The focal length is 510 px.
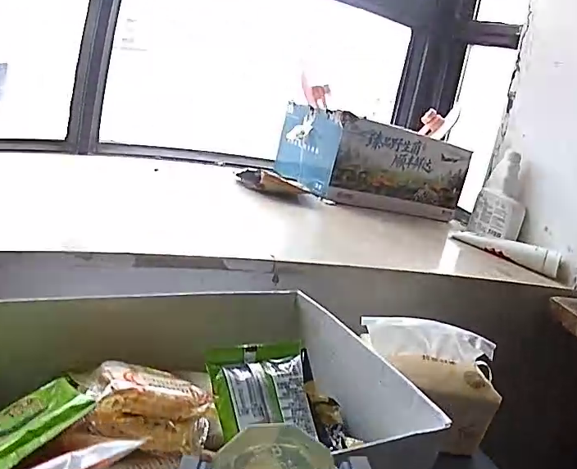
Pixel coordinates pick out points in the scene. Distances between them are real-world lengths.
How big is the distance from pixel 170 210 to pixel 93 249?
0.613 ft

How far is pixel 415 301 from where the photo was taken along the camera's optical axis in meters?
0.602

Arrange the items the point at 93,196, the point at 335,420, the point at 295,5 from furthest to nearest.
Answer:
the point at 295,5 → the point at 93,196 → the point at 335,420

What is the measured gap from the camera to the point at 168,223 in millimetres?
561

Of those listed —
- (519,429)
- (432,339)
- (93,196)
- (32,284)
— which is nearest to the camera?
(32,284)

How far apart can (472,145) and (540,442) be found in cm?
65.4

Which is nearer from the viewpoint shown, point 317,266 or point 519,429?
point 317,266

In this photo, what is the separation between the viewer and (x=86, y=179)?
27.76 inches

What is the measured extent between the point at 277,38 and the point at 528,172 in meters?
0.576

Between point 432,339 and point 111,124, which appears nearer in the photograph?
point 432,339

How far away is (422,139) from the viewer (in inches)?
35.49

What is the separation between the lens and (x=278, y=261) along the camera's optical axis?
51.5cm

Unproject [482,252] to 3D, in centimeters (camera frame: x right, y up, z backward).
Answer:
(32.8, -2.1, -81.3)

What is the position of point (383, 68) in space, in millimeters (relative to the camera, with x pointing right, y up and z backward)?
(223, 404, -1152)

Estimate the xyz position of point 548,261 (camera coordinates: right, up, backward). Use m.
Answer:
(0.438, -0.029, -0.772)

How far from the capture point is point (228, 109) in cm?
104.7

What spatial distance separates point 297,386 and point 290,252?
0.716ft

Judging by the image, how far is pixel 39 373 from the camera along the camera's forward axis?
354 mm

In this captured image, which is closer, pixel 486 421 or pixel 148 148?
pixel 486 421

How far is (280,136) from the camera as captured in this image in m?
1.042

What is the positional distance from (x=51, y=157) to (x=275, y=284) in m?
0.543

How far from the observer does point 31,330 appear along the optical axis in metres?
0.345
